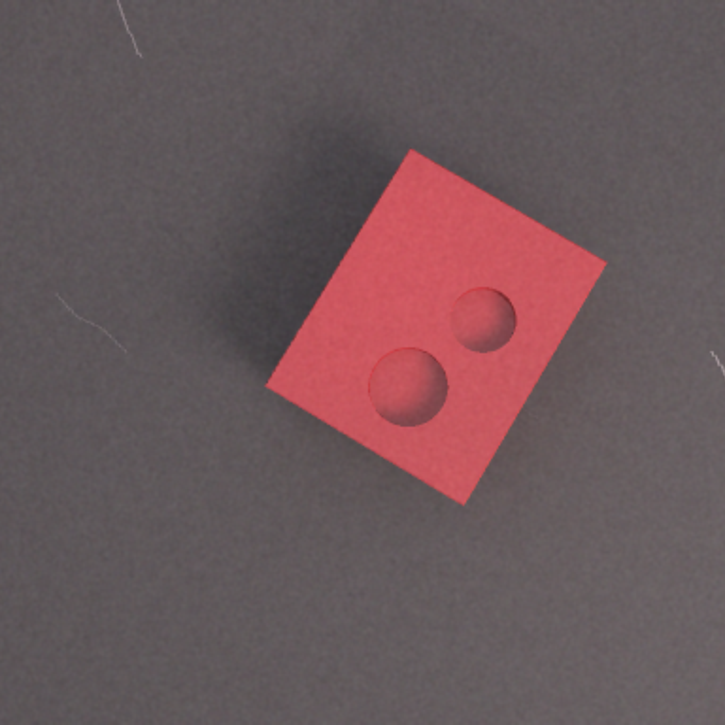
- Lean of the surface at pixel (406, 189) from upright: 90°
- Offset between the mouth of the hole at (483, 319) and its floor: 6 millimeters
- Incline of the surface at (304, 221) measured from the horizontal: 0°
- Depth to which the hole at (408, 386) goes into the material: 6 millimeters
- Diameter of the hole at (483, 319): 22 millimeters
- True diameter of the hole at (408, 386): 26 millimeters
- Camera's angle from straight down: 6°
